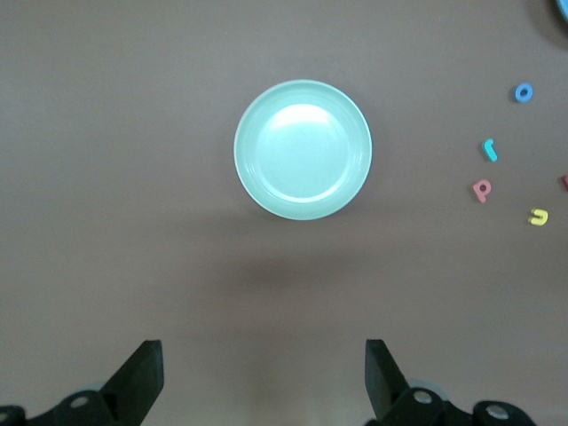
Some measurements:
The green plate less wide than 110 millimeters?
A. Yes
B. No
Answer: B
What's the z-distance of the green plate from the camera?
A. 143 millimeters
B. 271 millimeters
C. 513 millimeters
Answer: C
